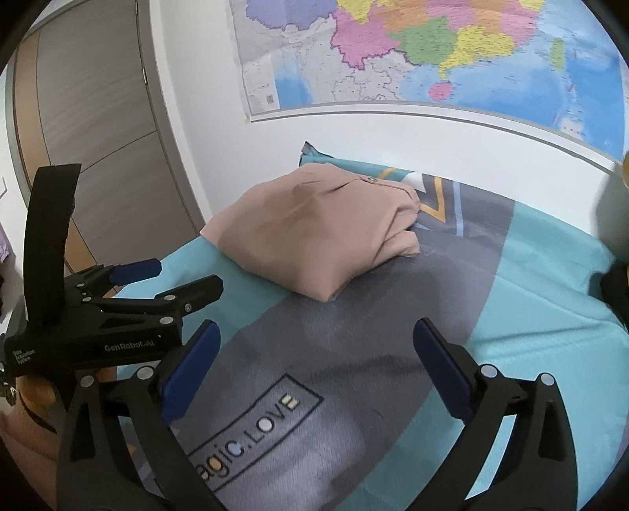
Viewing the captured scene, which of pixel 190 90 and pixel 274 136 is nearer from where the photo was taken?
pixel 274 136

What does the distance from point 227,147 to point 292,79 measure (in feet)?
1.489

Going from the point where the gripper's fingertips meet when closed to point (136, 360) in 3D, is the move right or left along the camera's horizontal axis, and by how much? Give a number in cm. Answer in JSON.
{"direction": "left", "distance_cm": 8.9}

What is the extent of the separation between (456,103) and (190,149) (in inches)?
50.51

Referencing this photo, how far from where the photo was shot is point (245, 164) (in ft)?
2.396

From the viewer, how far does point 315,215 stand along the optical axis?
0.254 meters

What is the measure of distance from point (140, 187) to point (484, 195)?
4.594 feet

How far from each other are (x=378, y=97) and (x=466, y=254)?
257 millimetres

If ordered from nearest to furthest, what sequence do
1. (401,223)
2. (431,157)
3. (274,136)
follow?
1. (401,223)
2. (431,157)
3. (274,136)

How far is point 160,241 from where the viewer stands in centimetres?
119.6

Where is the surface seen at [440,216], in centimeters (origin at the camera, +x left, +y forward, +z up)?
(-18.1, 31.3, 5.8)

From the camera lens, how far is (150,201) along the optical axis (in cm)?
108.5

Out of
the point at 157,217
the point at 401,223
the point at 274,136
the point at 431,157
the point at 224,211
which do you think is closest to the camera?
the point at 401,223

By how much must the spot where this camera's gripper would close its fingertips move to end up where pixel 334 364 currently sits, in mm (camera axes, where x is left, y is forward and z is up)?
(-15, 49, -48)

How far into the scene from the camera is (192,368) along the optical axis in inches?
3.09

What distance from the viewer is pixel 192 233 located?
4.324ft

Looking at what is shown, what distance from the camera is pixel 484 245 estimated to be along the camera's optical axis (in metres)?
0.249

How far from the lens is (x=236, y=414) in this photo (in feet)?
0.503

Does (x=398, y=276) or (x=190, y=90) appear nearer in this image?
(x=398, y=276)

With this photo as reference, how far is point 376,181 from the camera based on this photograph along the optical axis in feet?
1.120

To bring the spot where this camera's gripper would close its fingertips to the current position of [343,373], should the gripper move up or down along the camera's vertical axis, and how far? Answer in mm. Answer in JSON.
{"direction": "down", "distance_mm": 52}

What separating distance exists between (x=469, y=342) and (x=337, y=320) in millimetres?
120

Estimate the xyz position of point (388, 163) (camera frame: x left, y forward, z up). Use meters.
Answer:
(-0.122, 0.364, 0.151)

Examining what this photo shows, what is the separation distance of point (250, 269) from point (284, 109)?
387 millimetres

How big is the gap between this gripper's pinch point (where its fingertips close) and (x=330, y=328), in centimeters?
8.2

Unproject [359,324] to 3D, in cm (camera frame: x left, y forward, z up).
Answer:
(-4.0, 20.4, -5.8)

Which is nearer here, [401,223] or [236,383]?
[236,383]
